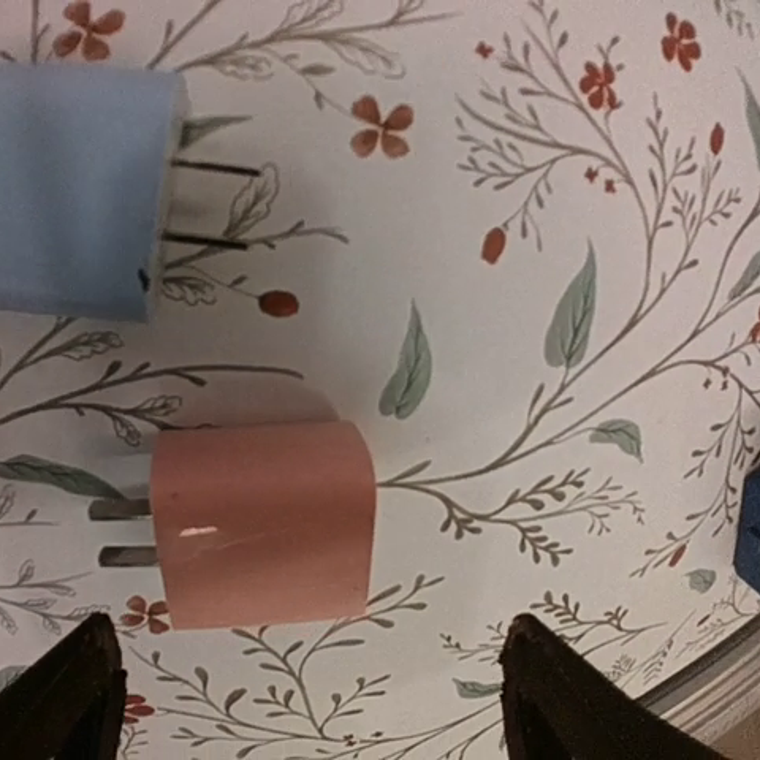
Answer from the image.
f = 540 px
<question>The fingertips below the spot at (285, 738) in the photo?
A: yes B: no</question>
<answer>B</answer>
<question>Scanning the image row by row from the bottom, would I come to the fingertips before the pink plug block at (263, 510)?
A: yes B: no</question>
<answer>A</answer>
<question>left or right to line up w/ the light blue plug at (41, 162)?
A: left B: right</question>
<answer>A</answer>
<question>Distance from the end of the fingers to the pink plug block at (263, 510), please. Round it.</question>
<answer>1 inch</answer>
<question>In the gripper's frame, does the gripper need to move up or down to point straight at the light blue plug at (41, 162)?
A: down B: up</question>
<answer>B</answer>
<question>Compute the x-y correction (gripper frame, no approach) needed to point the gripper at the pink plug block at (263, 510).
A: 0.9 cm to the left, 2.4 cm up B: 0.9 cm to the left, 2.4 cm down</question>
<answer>A</answer>
